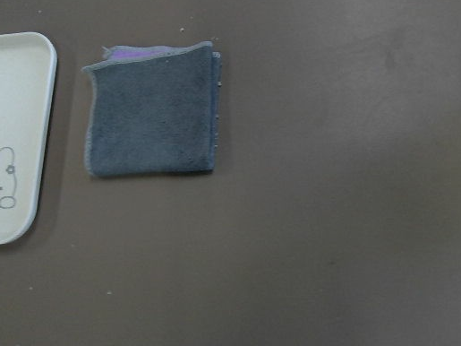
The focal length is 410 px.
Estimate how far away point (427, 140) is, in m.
0.351
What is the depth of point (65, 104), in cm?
42.4
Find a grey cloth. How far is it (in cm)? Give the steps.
Position in the image: (153, 110)
Edge pixels: (91, 112), (217, 106)
Apparent size = sqrt((217 - 91)**2 + (112 - 106)**2) = 126 px
Actual size ~ 12.5 cm
Distance from the camera = focal length * actual size / apparent size = 410 * 12.5 / 126 = 40.7 cm
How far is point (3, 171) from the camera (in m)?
0.417
